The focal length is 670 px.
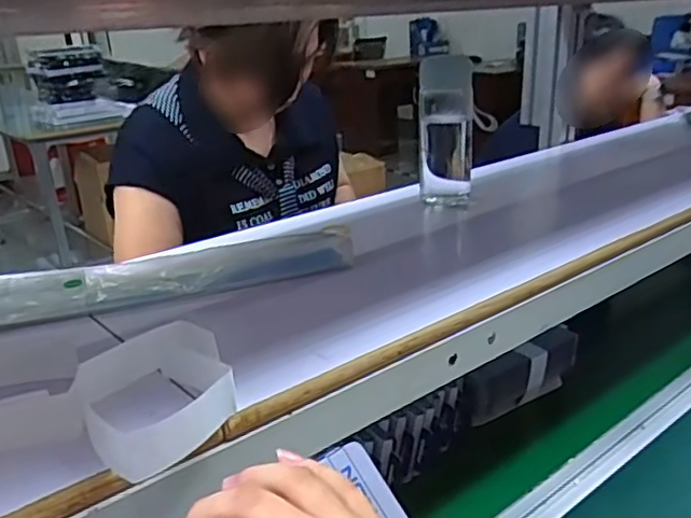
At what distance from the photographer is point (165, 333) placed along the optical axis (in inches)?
16.70

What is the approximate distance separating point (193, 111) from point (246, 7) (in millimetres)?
741

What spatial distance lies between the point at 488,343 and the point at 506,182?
646mm

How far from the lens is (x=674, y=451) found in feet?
2.13

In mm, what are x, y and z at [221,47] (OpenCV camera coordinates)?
(-167, -284, 930)

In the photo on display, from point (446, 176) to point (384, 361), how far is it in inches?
12.90

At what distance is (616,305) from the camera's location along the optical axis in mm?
1109

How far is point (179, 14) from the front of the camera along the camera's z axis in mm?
315

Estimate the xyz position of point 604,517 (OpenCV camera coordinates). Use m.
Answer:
(0.227, 0.228, 0.577)

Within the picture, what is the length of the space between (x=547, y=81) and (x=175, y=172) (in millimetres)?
589

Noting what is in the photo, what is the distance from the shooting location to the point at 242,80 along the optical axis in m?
0.95

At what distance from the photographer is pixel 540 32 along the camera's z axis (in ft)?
3.49

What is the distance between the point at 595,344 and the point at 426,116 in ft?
1.94

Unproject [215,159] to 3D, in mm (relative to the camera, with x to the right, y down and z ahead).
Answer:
(-198, -150, 1041)

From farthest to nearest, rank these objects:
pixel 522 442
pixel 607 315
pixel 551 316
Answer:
pixel 607 315 → pixel 522 442 → pixel 551 316

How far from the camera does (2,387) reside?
1.471 feet

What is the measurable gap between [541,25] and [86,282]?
2.682 ft

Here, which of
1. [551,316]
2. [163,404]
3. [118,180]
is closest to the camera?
[163,404]

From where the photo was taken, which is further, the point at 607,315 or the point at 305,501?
the point at 607,315

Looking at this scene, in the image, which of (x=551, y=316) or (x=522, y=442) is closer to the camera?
(x=551, y=316)

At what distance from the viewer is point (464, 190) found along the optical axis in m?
0.77

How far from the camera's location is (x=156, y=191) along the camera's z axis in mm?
986

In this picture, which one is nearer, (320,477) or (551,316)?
(320,477)
